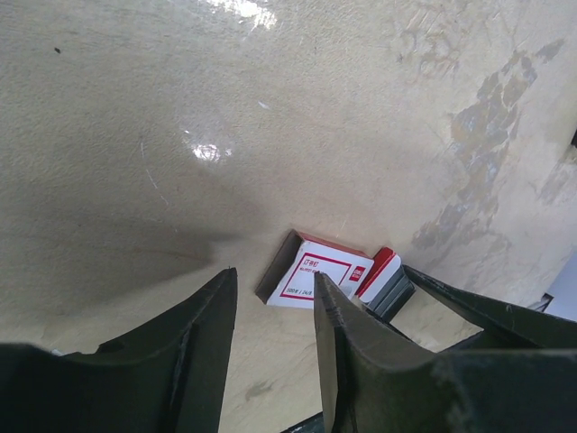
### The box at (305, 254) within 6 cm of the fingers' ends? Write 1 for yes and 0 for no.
1

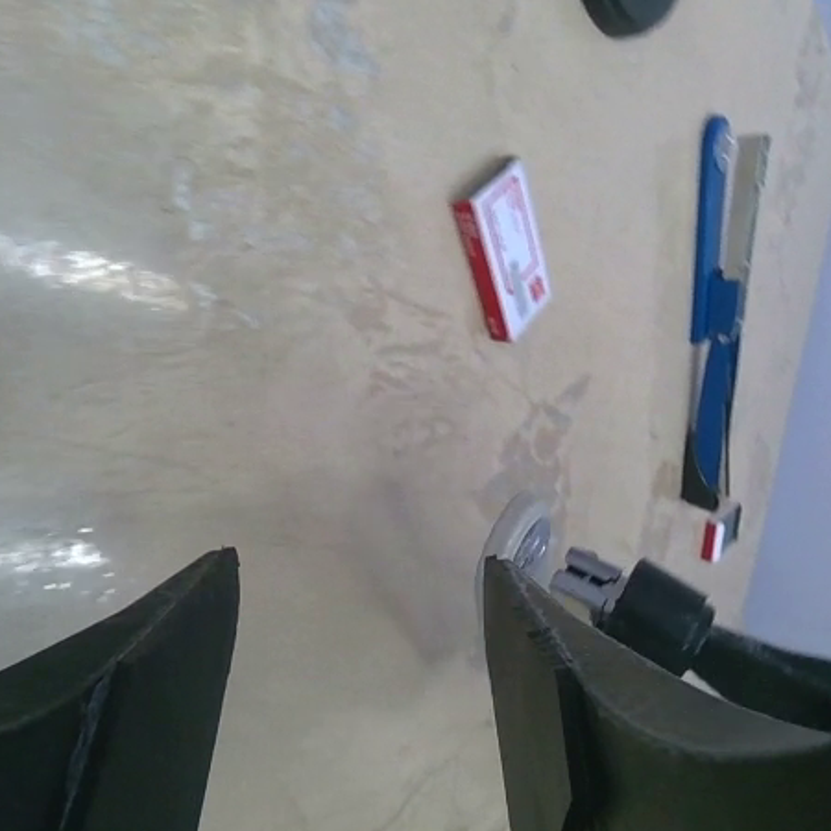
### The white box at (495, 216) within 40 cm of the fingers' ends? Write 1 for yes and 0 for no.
1

